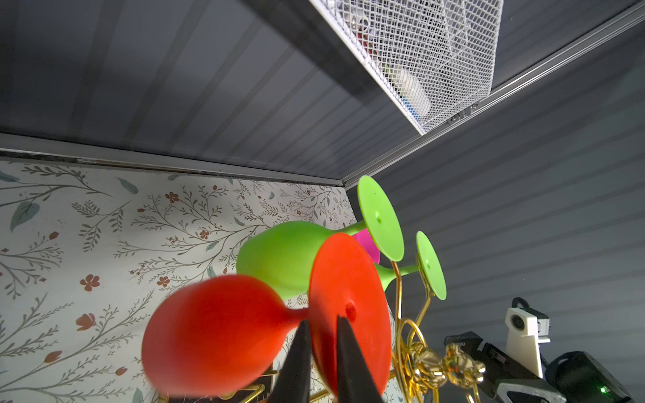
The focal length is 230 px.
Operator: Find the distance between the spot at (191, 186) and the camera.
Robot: 40.4cm.
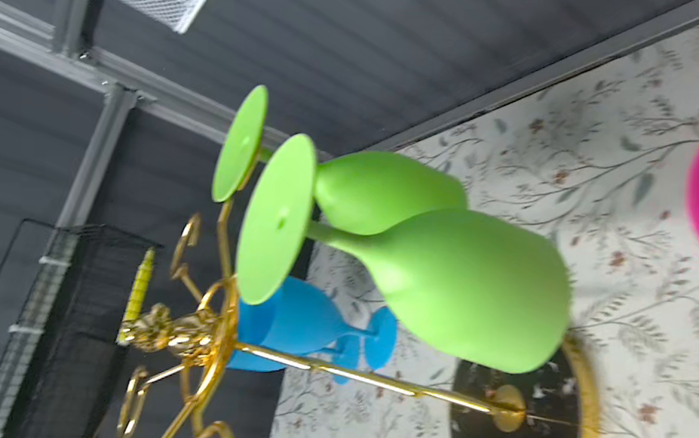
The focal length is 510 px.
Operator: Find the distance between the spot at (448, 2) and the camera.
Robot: 52.5cm.
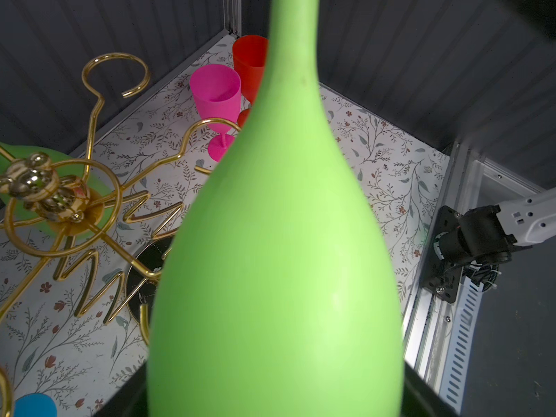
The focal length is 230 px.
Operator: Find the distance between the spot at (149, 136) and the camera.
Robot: 52.0cm.
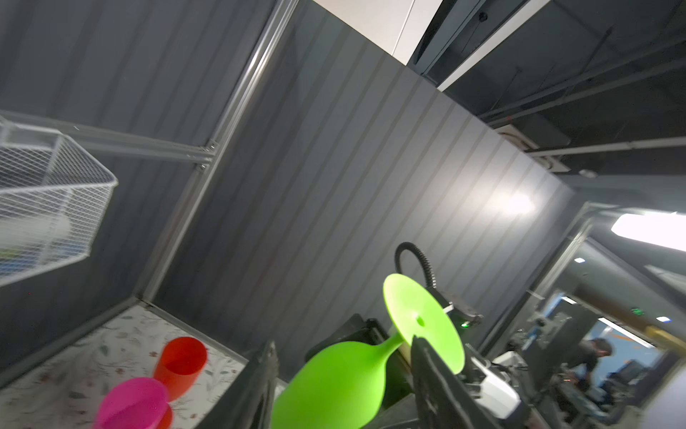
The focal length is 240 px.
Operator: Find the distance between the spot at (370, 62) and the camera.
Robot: 65.2cm.
